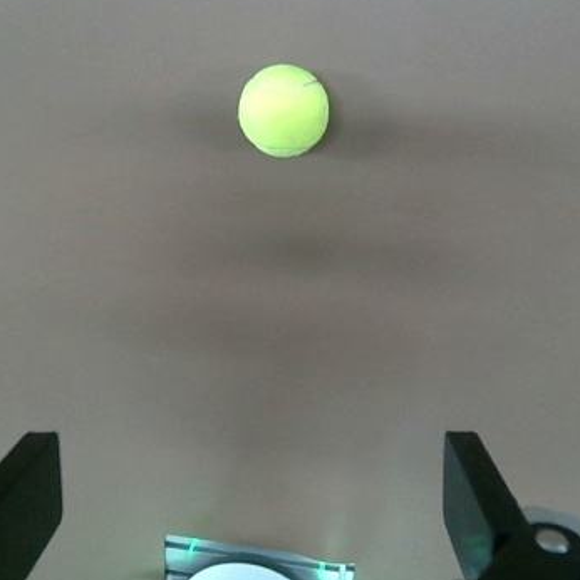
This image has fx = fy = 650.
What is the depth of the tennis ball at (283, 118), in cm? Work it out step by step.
Real size: about 6.6 cm
Edge pixels: (283, 64), (283, 156)
Size in pixels = 156 - 64 = 92 px
Distance = focal length * real size / size in pixels = 650 * 6.6 / 92 = 46.6 cm
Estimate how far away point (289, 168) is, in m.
0.522
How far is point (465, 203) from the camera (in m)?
0.515
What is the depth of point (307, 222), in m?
0.535
